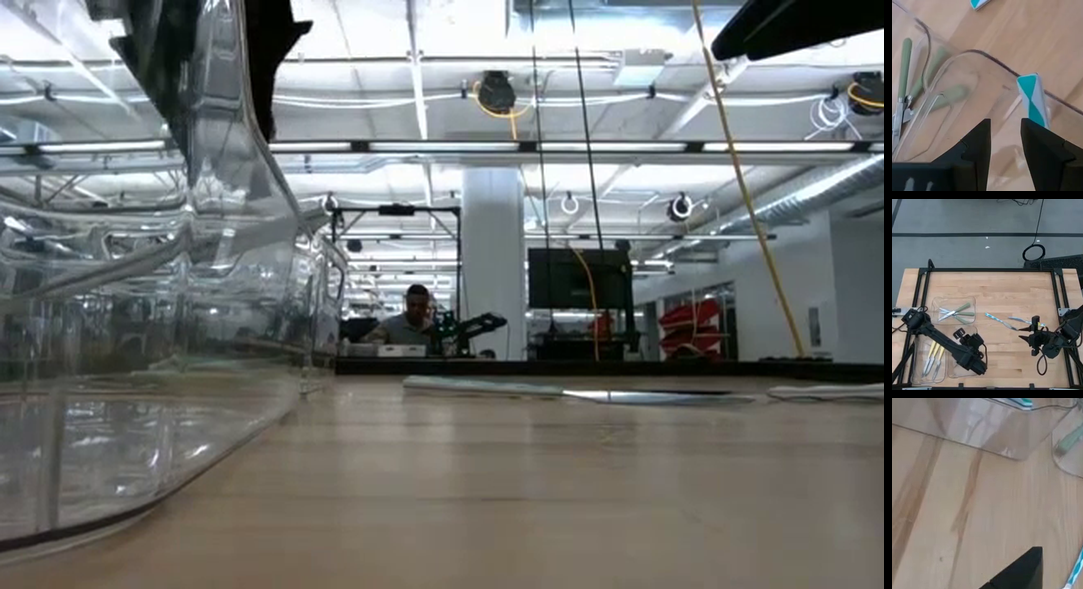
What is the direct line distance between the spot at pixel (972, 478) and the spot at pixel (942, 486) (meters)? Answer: Approx. 0.037 m
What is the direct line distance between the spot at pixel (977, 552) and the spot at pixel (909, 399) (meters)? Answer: Approx. 0.167 m
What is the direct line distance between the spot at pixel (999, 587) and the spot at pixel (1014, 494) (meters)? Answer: Approx. 0.273 m
